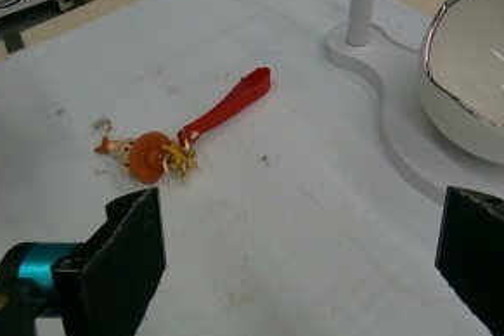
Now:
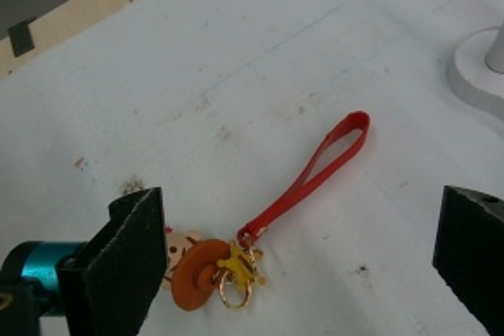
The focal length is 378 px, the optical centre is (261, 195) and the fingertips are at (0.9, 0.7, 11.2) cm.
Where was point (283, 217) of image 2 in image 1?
[210, 132]
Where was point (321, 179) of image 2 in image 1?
[237, 109]
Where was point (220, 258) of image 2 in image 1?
[163, 144]
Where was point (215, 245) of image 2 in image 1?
[159, 135]
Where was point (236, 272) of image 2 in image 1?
[175, 155]
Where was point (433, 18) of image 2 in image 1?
[319, 21]
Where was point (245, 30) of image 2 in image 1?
[190, 30]
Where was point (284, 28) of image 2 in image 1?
[218, 28]
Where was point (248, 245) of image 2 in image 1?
[185, 142]
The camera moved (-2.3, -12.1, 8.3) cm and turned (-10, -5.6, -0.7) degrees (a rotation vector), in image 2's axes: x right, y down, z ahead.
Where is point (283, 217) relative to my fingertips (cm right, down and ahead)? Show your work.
In image 1: (210, 132)
Lens distortion: small
Without the rotation = (210, 132) rotated by (10, 5.6, 0.7) degrees = (247, 62)
Disparity in y = 62 - 217 = -155 px
Pixels from centre = 62 - 195 = -133 px
Depth = (focal length × move down - pixels from centre × move ahead) / disparity = (378 × (-12.1) - (-133) × 8.3) / (-155) = (-4573.8 - (-1103.9)) / (-155) = -3469.9 / (-155) = 22.4 cm
Right of the camera = (x - centre x) × depth / focal length = (283 - 261) × 22.4 / 378 = 1.3 cm
Down from the camera = (y - centre y) × depth / focal length = (217 - 195) × 22.4 / 378 = 1.3 cm
Offset = (right, down, depth) - fingertips = (1.3, 1.3, 22.4) - (0.9, 0.7, 11.2) = (0.4, 0.6, 11.2) cm
If I closed now, would that point be between the fingertips? no
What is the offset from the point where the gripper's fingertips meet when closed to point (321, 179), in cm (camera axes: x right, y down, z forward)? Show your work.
In image 1: (237, 109)
Lens distortion: small
Without the rotation = (237, 109) rotated by (10, 5.6, 0.7) degrees = (275, 36)
Disparity in y = 36 - 179 = -143 px
Pixels from centre = 36 - 195 = -159 px
Depth = (focal length × move down - pixels from centre × move ahead) / disparity = (378 × (-12.1) - (-159) × 8.3) / (-143) = (-4573.8 - (-1319.7)) / (-143) = -3254.1 / (-143) = 22.8 cm
Right of the camera = (x - centre x) × depth / focal length = (321 - 261) × 22.8 / 378 = 3.6 cm
Down from the camera = (y - centre y) × depth / focal length = (179 - 195) × 22.8 / 378 = -1.0 cm
Offset = (right, down, depth) - fingertips = (3.6, -1.0, 22.8) - (0.9, 0.7, 11.2) = (2.7, -1.7, 11.6) cm
If I closed now, would that point be between the fingertips? no
